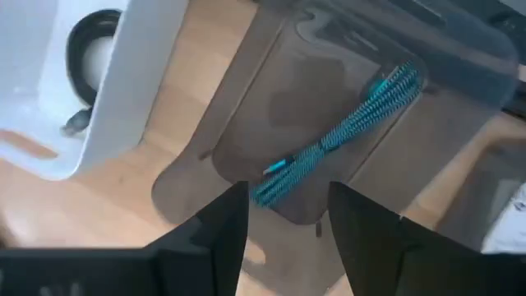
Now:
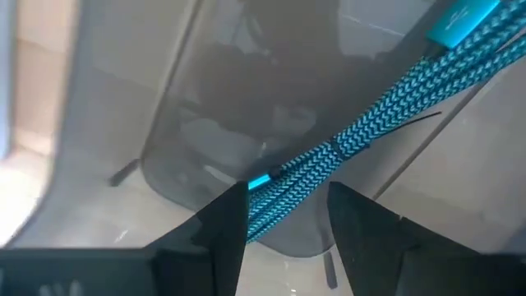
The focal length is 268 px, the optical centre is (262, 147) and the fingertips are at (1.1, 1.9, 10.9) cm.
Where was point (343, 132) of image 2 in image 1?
[326, 136]
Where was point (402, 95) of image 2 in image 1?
[356, 114]
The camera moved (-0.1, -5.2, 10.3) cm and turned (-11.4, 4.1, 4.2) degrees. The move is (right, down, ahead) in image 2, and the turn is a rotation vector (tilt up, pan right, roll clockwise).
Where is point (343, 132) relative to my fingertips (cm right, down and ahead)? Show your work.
In image 1: (326, 136)
Lens distortion: small
Corrected for the turn = (326, 136) rotated by (11.4, -4.1, -4.2) degrees = (305, 78)
Shift in y = 78 − 132 = -54 px
Pixels from centre = 78 − 147 = -69 px
Depth = (focal length × move down − pixels from centre × move ahead) ÷ shift = (268 × (-5.2) − (-69) × 10.3) ÷ (-54) = (-1393.6 − (-710.7)) ÷ (-54) = -682.9 ÷ (-54) = 12.6 cm
Right of the camera = (x − centre x) × depth ÷ focal length = (343 − 262) × 12.6 ÷ 268 = 3.8 cm
Down from the camera = (y − centre y) × depth ÷ focal length = (132 − 147) × 12.6 ÷ 268 = -0.7 cm
From the fingertips = (right, down, depth) − fingertips = (3.8, -0.7, 12.6) − (1.1, 1.9, 10.9) = (2.7, -2.6, 1.7) cm
If I closed now, would that point be between the fingertips? no
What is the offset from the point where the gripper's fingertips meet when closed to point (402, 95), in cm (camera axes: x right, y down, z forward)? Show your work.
In image 1: (356, 114)
Lens distortion: small
Corrected for the turn = (356, 114) rotated by (11.4, -4.1, -4.2) degrees = (334, 53)
Shift in x = 334 − 402 = -68 px
Pixels from centre = 334 − 262 = 72 px
Depth = (focal length × move right − pixels from centre × move ahead) ÷ shift = (268 × (-0.1) − 72 × 10.3) ÷ (-68) = (-26.8 − 741.6) ÷ (-68) = -768.4 ÷ (-68) = 11.3 cm
Right of the camera = (x − centre x) × depth ÷ focal length = (402 − 262) × 11.3 ÷ 268 = 5.9 cm
Down from the camera = (y − centre y) × depth ÷ focal length = (95 − 147) × 11.3 ÷ 268 = -2.2 cm
From the fingertips = (right, down, depth) − fingertips = (5.9, -2.2, 11.3) − (1.1, 1.9, 10.9) = (4.8, -4.1, 0.4) cm
If I closed now, would that point be between the fingertips? no
